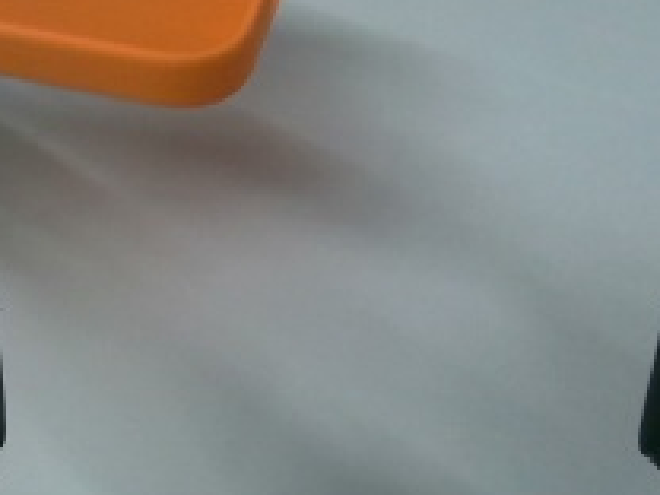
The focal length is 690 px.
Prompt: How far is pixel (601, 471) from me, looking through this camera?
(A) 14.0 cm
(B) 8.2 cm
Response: A

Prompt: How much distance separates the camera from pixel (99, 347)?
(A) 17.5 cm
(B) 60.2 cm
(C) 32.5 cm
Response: A

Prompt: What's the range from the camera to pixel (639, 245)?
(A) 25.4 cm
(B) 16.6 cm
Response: B

